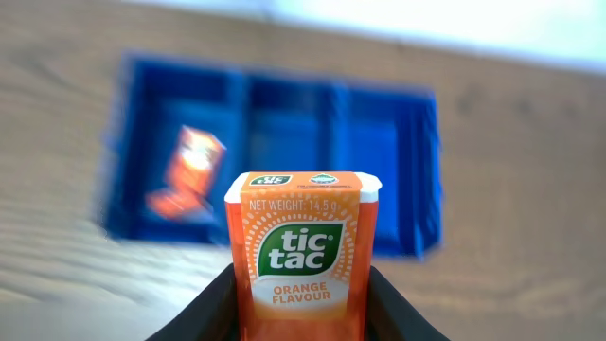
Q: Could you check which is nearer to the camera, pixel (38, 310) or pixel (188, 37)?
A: Pixel (38, 310).
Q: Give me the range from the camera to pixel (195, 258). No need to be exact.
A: 32 centimetres.
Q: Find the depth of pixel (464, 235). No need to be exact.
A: 38 centimetres.
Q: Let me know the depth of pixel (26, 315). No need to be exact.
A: 29 centimetres.
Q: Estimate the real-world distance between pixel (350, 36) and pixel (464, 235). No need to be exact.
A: 30 centimetres.
